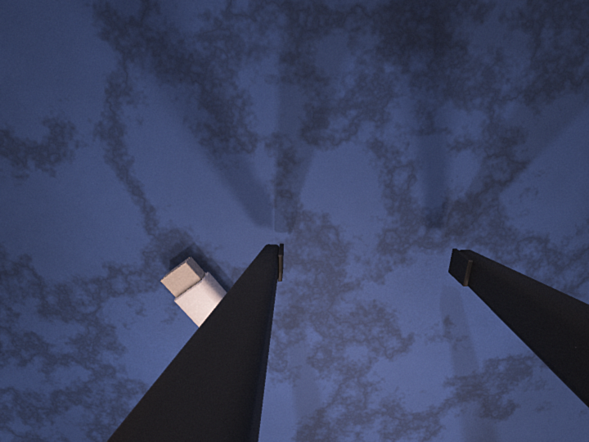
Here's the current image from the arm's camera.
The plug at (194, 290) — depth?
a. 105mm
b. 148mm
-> b
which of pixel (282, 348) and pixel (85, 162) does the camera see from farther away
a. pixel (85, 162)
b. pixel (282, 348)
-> b
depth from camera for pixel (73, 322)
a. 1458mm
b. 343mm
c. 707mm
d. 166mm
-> d
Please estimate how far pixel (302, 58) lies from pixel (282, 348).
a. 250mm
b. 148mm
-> b
